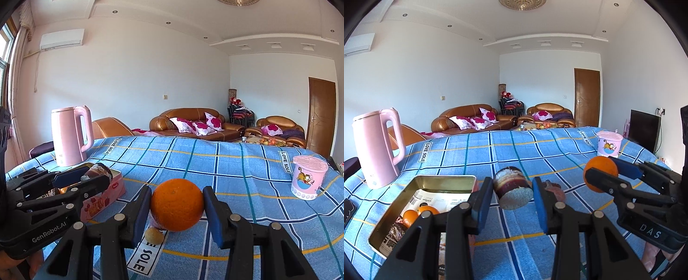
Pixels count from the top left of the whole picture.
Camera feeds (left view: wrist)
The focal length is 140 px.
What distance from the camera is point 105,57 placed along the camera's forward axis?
2018 millimetres

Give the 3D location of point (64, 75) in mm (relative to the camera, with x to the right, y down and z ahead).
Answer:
(-1736, -1090, 1671)

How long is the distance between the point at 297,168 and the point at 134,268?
364 millimetres

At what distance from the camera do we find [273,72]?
2980 mm

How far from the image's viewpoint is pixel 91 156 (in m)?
0.502

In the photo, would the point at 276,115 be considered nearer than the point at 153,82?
No

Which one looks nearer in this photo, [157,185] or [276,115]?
[157,185]

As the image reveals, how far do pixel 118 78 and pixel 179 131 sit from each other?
1.435 m

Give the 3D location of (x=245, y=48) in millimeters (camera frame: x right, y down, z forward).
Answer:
(2070, -2723, 3140)

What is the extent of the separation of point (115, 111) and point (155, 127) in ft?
2.576

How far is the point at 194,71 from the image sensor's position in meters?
3.236

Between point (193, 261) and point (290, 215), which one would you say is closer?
point (193, 261)

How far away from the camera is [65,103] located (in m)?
1.782

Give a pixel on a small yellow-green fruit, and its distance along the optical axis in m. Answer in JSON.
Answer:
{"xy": [153, 235], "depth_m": 0.159}

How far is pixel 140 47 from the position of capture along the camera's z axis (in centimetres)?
234.8

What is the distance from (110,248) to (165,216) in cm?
5.4

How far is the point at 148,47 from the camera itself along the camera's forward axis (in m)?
2.444

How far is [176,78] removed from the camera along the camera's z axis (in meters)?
2.967

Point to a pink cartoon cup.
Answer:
(308, 179)
